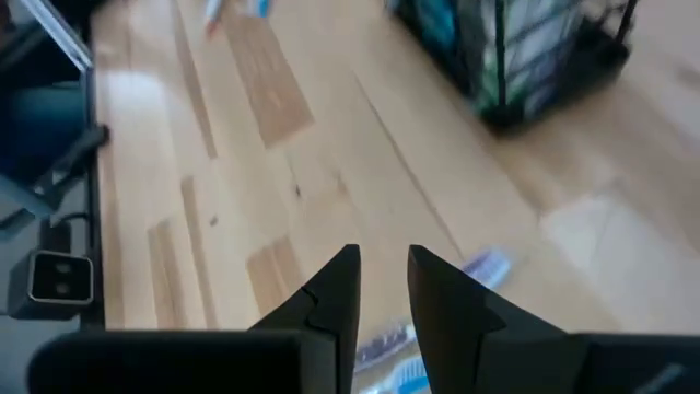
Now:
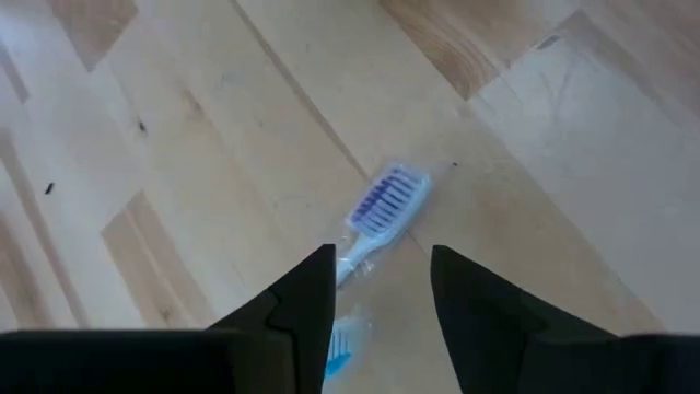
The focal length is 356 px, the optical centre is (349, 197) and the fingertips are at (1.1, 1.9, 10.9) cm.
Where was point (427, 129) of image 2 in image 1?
[511, 232]
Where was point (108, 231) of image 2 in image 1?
[252, 259]
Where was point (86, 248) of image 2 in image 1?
[231, 270]
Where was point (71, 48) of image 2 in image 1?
[258, 132]
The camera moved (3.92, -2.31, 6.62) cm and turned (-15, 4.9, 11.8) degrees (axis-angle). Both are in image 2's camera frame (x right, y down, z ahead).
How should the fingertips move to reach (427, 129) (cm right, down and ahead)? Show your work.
Match in image 1: (511, 232)
Lens distortion: small
With the camera's turn undone = (511, 232) rotated by (15, -4.9, -11.8) degrees = (473, 109)
Parallax in x = 473 - 427 = 46 px
Pixels from centre = 473 - 349 = 124 px
Depth = (focal length * move right - pixels from centre * move ahead) / parallax = (356 * 3.92 - 124 * 6.62) / 46 = (1395.52 - 820.88) / 46 = 574.64 / 46 = 12.5 cm
Right of the camera = (x - centre x) * depth / focal length = (427 - 349) * 12.5 / 356 = 2.7 cm
Down from the camera = (y - centre y) * depth / focal length = (129 - 197) * 12.5 / 356 = -2.4 cm
From the fingertips = (right, down, depth) - fingertips = (2.7, -2.4, 12.5) - (1.1, 1.9, 10.9) = (1.6, -4.3, 1.6) cm
Between the fingers? no
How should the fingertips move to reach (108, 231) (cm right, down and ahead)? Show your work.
Match in image 1: (252, 259)
Lens distortion: small
With the camera's turn undone = (252, 259) rotated by (15, -4.9, -11.8) degrees = (226, 188)
Parallax in x = 226 - 108 = 118 px
Pixels from centre = 226 - 349 = -123 px
Depth = (focal length * move right - pixels from centre * move ahead) / parallax = (356 * 3.92 - (-123) * 6.62) / 118 = (1395.52 - (-814.26)) / 118 = 2209.78 / 118 = 18.7 cm
Right of the camera = (x - centre x) * depth / focal length = (108 - 349) * 18.7 / 356 = -12.7 cm
Down from the camera = (y - centre y) * depth / focal length = (231 - 197) * 18.7 / 356 = 1.8 cm
From the fingertips = (right, down, depth) - fingertips = (-12.7, 1.8, 18.7) - (1.1, 1.9, 10.9) = (-13.8, -0.1, 7.8) cm
Between the fingers? no
